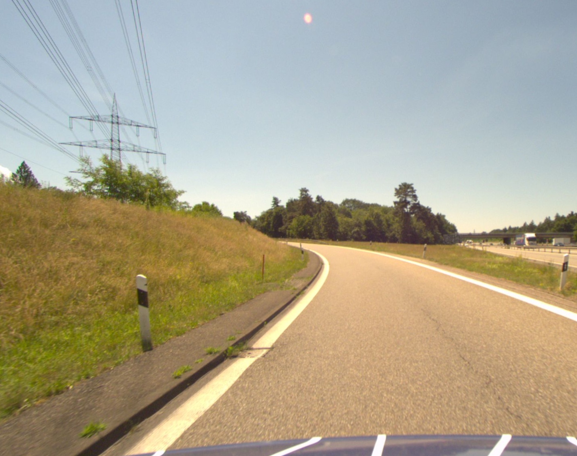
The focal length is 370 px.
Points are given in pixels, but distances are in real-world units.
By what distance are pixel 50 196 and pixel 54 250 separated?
4346mm

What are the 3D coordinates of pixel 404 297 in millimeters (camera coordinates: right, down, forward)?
(3363, 1993, 9998)

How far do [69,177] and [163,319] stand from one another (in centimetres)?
2458

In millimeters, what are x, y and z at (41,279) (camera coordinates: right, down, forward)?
(-4497, 1025, 8483)

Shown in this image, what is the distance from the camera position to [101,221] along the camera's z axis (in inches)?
580

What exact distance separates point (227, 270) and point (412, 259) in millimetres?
14116

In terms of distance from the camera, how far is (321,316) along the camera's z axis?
8517mm

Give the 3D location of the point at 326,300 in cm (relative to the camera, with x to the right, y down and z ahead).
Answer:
(123, 216, 1089)

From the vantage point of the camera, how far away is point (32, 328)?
23.0 feet

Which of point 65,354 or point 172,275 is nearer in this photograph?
point 65,354

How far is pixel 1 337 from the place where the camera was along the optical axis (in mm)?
6431

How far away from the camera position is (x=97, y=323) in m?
7.49

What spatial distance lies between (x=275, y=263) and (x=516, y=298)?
1638 cm

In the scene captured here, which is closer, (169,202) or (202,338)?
(202,338)

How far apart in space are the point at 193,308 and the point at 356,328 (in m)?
4.39

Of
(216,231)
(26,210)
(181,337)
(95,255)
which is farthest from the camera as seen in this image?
(216,231)

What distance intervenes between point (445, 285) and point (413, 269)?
6.78 metres

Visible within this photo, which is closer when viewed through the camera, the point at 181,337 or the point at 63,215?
the point at 181,337

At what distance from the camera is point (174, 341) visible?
21.6 feet

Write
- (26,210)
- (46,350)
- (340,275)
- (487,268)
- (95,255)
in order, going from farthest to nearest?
(340,275) > (487,268) > (26,210) > (95,255) > (46,350)

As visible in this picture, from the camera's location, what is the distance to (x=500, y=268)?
1665 centimetres

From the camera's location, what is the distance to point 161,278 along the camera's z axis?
1127cm

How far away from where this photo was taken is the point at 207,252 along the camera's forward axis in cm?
1898
